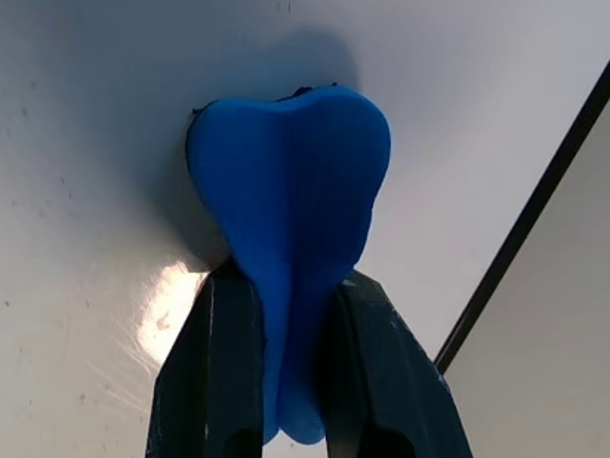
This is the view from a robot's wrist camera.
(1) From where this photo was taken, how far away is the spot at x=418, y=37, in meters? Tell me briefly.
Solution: Approximately 0.114 metres.
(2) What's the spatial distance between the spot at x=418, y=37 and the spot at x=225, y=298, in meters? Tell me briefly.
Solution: Estimated: 0.061 metres.
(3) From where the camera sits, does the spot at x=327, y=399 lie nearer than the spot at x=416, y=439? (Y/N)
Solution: N
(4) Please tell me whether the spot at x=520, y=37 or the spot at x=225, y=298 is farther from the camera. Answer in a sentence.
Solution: The spot at x=520, y=37 lies farther out.
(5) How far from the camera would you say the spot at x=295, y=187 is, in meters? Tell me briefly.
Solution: Somewhere near 0.103 metres.
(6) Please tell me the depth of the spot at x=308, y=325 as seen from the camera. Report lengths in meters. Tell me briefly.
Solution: Roughly 0.110 metres from the viewpoint.
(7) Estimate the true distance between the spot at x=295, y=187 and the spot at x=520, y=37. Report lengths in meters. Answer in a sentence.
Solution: It comes to 0.056 metres.
